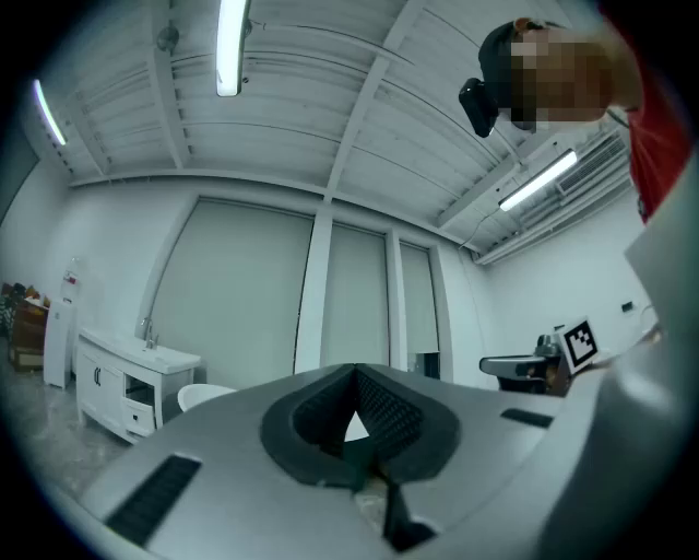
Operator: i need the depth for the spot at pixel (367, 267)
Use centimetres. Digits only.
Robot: 197.4
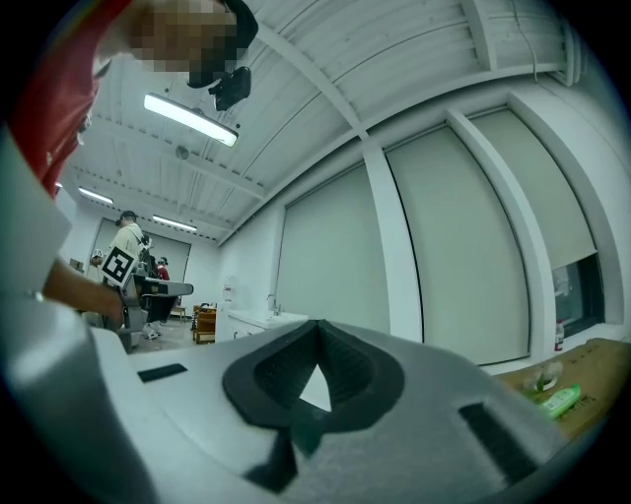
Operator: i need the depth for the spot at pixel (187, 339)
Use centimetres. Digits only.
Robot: 212.6
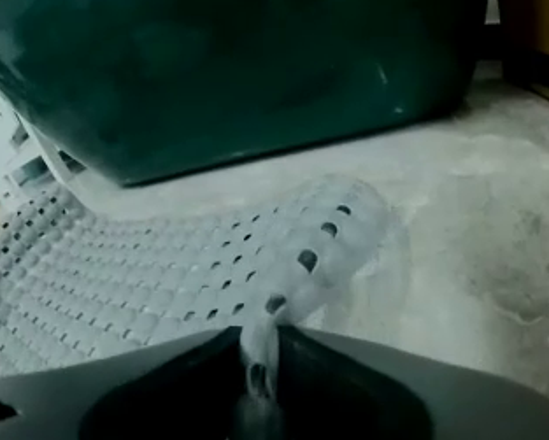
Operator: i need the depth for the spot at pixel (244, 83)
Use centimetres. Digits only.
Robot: 30.9
